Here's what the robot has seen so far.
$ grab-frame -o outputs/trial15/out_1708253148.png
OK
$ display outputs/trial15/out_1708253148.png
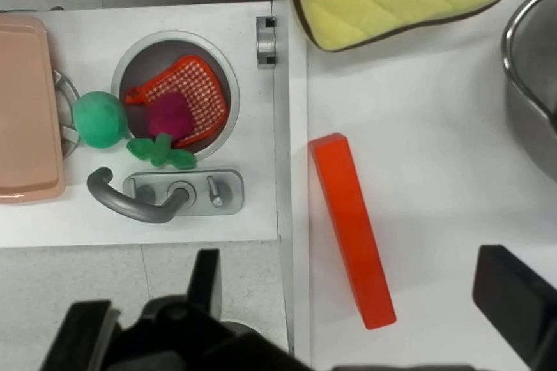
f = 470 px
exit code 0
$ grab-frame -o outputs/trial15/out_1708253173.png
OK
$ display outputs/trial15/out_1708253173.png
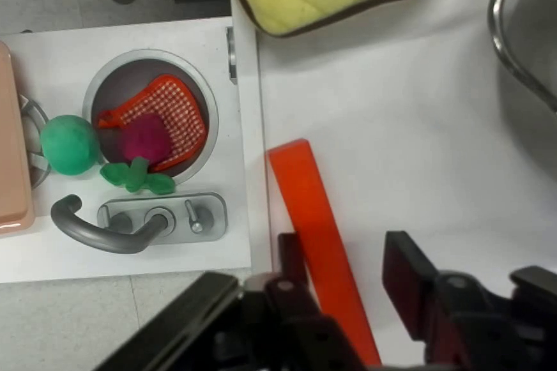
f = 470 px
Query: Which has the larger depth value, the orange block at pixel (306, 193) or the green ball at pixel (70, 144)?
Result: the green ball
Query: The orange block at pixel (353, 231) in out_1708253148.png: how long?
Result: 9.6 centimeters
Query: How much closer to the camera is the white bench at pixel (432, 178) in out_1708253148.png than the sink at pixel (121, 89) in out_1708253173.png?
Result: 33.8 centimeters
